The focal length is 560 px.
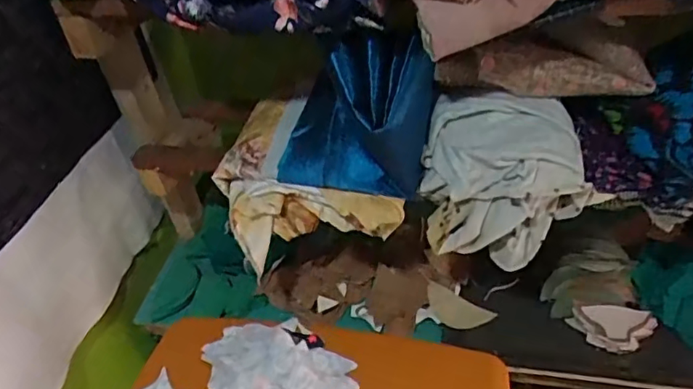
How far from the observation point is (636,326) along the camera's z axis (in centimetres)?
78.3

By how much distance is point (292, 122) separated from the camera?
766 mm

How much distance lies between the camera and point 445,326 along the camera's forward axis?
0.861 meters

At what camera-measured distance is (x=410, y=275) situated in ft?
3.065

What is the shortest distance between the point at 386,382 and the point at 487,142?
32.0 cm

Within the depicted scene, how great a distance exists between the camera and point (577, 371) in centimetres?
78.9

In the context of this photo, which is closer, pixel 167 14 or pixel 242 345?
pixel 167 14

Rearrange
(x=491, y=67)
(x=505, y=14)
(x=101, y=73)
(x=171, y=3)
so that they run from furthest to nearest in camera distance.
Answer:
(x=101, y=73)
(x=491, y=67)
(x=171, y=3)
(x=505, y=14)

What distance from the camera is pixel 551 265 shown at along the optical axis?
880 mm

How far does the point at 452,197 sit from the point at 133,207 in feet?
2.003

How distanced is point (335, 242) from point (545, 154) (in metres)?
0.429

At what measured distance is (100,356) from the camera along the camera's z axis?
1012 millimetres

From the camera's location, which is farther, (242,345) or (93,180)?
(93,180)

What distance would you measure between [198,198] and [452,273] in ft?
1.678

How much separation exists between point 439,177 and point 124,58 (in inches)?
19.97

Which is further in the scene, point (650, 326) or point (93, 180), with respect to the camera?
point (93, 180)

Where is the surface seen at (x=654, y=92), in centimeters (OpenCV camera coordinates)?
(36.8, -12.2, 66.5)

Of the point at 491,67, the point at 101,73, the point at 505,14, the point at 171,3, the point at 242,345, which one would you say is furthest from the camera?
the point at 101,73

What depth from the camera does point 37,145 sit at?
0.788 metres

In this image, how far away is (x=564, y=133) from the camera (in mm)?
641

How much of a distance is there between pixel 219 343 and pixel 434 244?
324 millimetres

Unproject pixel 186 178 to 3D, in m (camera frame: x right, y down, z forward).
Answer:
(-0.296, -0.029, 1.031)

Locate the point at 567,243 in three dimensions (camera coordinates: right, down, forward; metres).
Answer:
(0.346, 0.077, 0.871)
